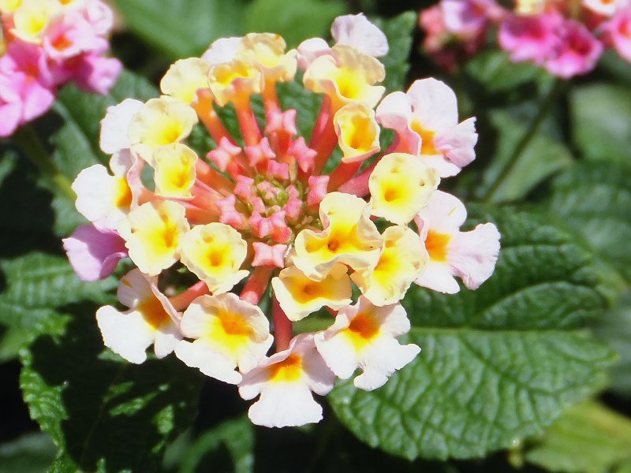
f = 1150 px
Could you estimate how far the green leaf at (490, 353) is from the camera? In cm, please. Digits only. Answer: 13.2
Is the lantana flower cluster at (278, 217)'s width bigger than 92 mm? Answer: No
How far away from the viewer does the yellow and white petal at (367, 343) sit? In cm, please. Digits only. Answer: 10.6
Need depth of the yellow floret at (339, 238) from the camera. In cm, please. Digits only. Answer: 10.4
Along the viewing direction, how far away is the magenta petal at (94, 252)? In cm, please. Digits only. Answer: 11.2
